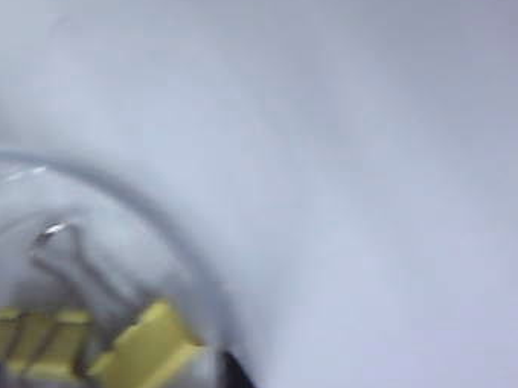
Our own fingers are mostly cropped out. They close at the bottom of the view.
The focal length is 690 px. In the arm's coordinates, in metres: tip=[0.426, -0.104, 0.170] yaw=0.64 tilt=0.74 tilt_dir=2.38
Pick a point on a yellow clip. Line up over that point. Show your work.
Yellow clip: pixel (153, 350)
Where the gripper would land: (180, 327)
Offset right in the picture: about -0.006 m
Offset up in the picture: about -0.004 m
Picture right, in the arm's axes = (cos(yaw), sin(yaw)) = (cos(0.64), sin(0.64)) = (0.802, 0.597)
Picture up, in the arm's axes = (-sin(yaw), cos(yaw)) = (-0.597, 0.802)
Move = offset right * picture right + offset up * picture up = -0.006 * (0.802, 0.597) + (-0.004) * (-0.597, 0.802) = (-0.002, -0.007) m
New position = tip + move = (0.426, -0.104) + (-0.002, -0.007) = (0.424, -0.111) m
Distance to move = sqrt((-0.002)^2 + (-0.007)^2) = 0.007 m
Lined up already (within 0.02 m)? 0.007 < 0.02, so yes
